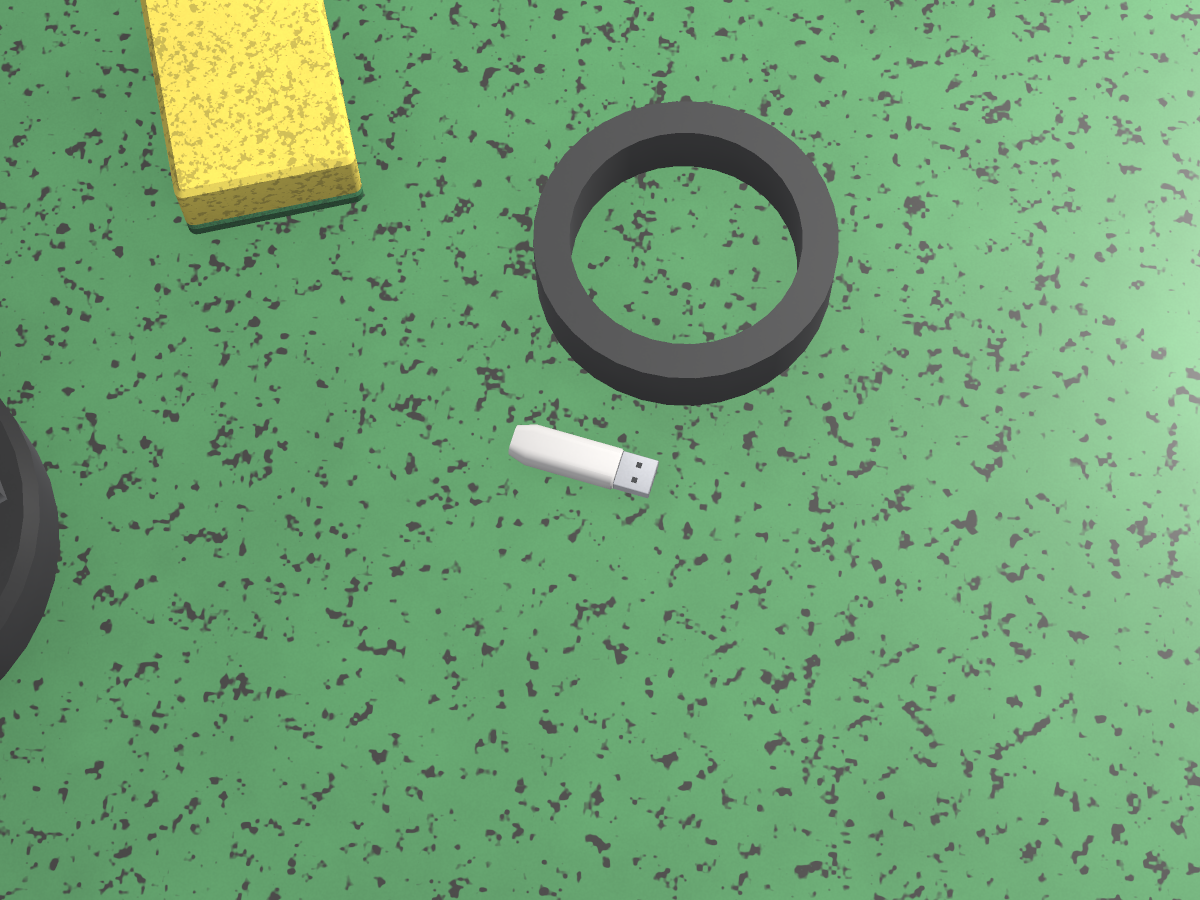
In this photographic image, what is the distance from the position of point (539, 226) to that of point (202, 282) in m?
0.116

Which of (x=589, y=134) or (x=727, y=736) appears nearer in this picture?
(x=727, y=736)

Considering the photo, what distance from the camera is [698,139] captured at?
0.775 meters

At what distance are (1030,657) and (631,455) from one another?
0.142 m

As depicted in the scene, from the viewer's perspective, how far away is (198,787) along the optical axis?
2.365ft

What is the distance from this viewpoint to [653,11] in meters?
0.815

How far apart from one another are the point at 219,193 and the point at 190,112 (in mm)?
30

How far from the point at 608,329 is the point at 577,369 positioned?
1.04 inches

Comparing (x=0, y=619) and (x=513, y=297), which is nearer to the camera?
(x=0, y=619)

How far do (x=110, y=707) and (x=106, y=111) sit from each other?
211mm

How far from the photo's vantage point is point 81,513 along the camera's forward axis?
2.468 ft

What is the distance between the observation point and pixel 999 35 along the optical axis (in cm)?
81.1

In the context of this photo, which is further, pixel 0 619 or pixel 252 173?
pixel 252 173

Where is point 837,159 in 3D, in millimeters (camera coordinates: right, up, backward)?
(81, 99, -794)

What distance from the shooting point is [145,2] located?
783 millimetres

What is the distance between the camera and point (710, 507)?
29.57 inches

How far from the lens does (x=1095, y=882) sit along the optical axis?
70.8 centimetres

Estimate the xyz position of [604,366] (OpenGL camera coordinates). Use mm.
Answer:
(1, 27, -752)

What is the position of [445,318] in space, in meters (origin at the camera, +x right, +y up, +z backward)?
(-0.051, 0.044, -0.775)

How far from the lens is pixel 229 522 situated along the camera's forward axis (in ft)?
2.463

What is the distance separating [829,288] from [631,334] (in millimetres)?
66
